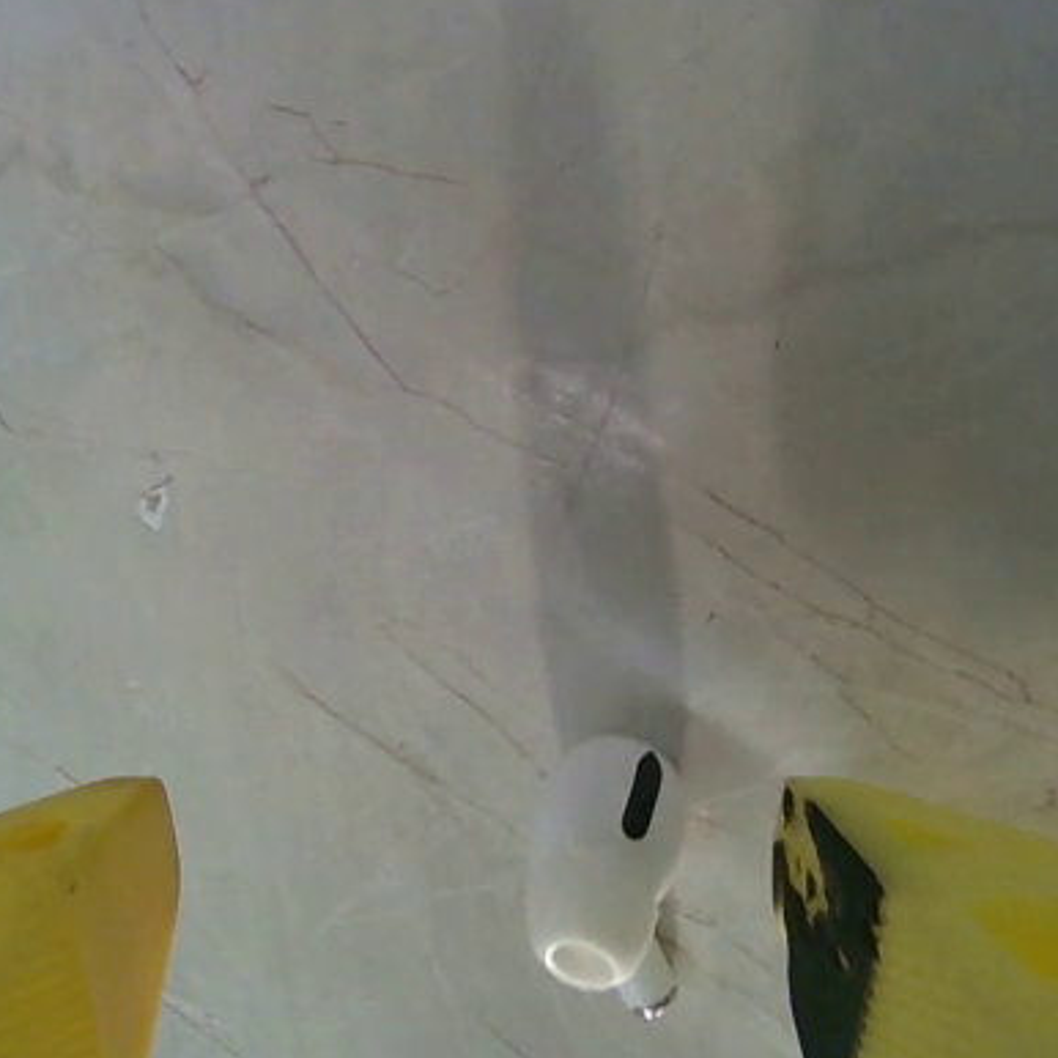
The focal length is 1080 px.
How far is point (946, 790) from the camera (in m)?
0.092
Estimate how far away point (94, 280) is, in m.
0.150
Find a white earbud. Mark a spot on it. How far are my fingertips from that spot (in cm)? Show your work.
Where the fingertips would meet: at (473, 834), depth ≈ 9.3 cm
White earbud: at (612, 823), depth ≈ 10.7 cm
Ahead = object depth − fingertip depth = 10.7 − 9.3 = 1.4 cm
Right of the fingertips ≈ 1.4 cm
Down from the fingertips ≈ 0.4 cm
Distance = √(ahead² + right² + down²) = √(1.4² + 1.4² + 0.4²) = 2.0 cm
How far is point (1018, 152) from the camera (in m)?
0.077
